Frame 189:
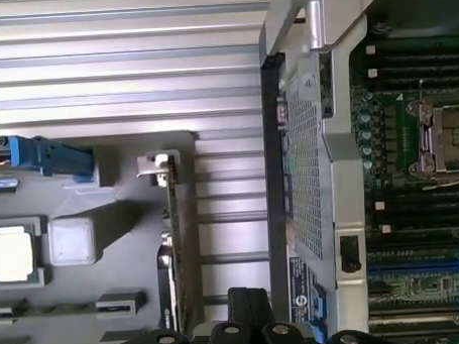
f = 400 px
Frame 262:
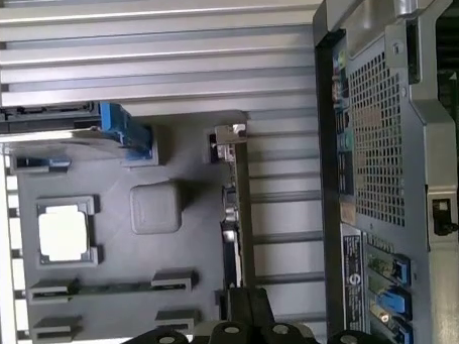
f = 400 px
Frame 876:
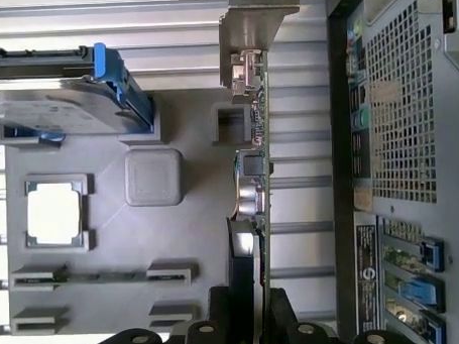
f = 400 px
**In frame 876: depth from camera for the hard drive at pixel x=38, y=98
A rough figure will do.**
212 millimeters

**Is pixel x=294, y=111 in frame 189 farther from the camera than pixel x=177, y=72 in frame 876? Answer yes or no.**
no

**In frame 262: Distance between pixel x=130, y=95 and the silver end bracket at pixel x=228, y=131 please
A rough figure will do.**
162 millimeters

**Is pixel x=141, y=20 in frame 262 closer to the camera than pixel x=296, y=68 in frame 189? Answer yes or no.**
no

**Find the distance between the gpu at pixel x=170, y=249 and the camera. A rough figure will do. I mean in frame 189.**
311 millimeters

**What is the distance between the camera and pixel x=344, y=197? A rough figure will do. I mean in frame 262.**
348 millimeters

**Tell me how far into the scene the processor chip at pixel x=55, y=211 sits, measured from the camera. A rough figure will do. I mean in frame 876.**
321 millimeters

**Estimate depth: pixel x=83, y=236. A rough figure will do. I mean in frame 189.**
233 millimeters

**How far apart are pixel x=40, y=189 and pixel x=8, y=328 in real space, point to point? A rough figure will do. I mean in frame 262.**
140 millimeters

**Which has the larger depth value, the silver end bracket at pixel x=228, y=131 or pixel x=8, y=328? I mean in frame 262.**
pixel x=8, y=328

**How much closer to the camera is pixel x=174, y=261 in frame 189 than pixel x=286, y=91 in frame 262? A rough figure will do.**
84 millimeters

